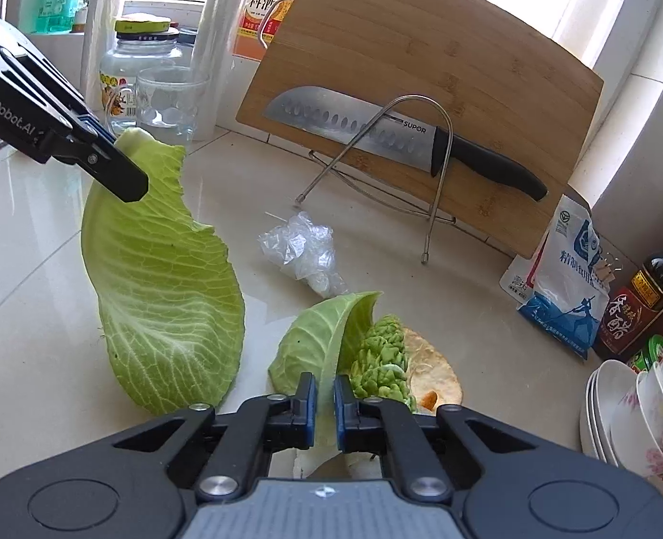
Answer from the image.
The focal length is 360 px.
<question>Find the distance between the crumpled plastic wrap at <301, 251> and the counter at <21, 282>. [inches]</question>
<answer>8.7</answer>
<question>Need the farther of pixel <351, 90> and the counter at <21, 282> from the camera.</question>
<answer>pixel <351, 90></answer>
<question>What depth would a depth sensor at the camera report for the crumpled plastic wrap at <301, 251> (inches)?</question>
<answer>10.4</answer>
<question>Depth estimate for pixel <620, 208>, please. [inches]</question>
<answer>14.6</answer>
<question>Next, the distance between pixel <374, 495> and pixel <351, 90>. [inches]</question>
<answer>14.0</answer>
